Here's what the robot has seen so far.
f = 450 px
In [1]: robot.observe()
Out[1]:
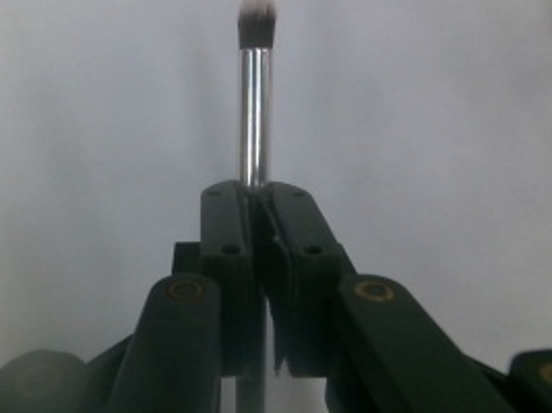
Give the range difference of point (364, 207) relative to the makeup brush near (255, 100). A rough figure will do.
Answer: around 46 millimetres
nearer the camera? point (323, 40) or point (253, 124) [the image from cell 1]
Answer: point (253, 124)
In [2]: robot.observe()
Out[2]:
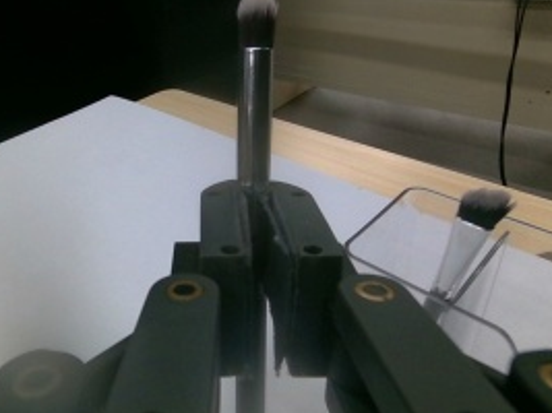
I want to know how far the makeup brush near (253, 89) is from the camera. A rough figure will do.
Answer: around 108 millimetres
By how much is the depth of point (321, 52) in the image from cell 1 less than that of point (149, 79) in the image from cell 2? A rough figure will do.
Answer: 905 millimetres
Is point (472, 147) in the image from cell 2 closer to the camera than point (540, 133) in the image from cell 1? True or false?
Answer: false
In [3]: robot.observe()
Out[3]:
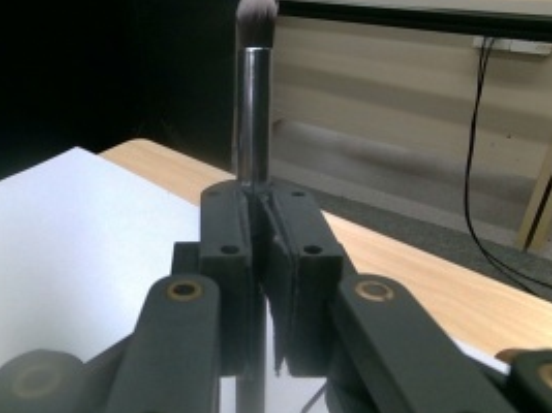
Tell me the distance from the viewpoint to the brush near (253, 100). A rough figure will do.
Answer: around 107 millimetres
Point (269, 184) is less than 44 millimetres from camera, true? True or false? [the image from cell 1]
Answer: false
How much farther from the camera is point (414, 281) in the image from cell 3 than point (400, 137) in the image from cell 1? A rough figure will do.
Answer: 260 millimetres
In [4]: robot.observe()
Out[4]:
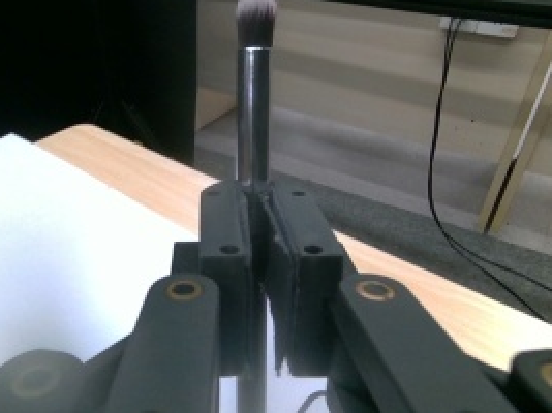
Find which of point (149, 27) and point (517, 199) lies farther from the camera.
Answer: point (517, 199)
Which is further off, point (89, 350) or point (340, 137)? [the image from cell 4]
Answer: point (340, 137)
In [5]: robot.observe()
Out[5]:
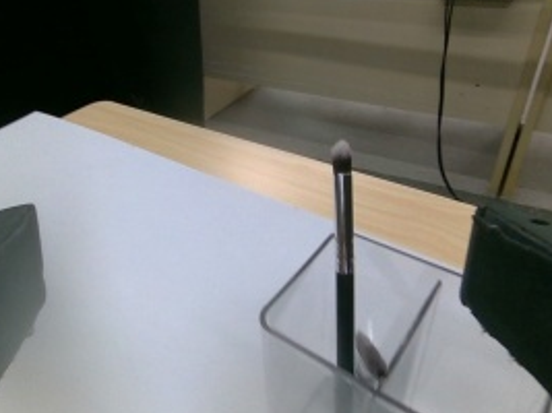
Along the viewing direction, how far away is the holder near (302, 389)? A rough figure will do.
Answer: around 162 millimetres
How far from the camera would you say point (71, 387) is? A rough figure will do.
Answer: around 243 millimetres
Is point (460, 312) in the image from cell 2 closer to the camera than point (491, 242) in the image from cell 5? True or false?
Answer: false
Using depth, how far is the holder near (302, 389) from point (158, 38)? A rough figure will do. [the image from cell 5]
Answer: around 1143 millimetres
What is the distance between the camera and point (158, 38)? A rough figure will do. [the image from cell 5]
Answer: around 1135 millimetres
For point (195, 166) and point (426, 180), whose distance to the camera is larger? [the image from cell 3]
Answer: point (426, 180)
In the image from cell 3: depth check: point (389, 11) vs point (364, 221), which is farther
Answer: point (364, 221)
